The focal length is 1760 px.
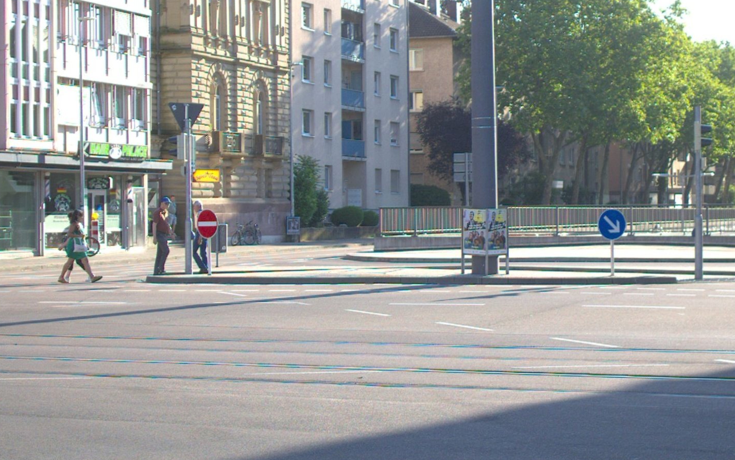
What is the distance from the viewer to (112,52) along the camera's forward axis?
224 feet

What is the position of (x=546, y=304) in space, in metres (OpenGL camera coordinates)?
(2.72, -1.12, -26.80)

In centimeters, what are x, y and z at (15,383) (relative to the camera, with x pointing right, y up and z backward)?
(-303, -131, -1517)

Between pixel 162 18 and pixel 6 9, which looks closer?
pixel 6 9

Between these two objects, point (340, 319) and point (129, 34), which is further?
point (129, 34)

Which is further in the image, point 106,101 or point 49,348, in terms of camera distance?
point 106,101

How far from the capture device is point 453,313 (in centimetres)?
2446

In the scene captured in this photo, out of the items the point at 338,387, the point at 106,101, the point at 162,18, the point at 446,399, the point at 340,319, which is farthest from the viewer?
the point at 162,18

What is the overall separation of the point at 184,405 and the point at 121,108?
2230 inches

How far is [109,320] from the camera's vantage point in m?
23.8

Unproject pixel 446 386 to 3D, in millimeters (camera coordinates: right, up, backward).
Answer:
(679, -1342, -15278)

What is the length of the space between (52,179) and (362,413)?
173 ft

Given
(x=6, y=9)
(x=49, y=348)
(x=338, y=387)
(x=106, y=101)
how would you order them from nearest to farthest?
(x=338, y=387), (x=49, y=348), (x=6, y=9), (x=106, y=101)

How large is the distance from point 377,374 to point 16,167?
155ft

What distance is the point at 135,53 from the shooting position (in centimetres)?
7001

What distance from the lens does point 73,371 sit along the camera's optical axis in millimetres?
16808

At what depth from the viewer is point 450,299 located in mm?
28125

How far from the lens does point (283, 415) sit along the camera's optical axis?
1264cm

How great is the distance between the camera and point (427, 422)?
1239 cm

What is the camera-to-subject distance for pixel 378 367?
1708 centimetres

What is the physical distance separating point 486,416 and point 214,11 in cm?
6624

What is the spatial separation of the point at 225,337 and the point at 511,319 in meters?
4.22

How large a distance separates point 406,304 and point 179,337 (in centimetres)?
629
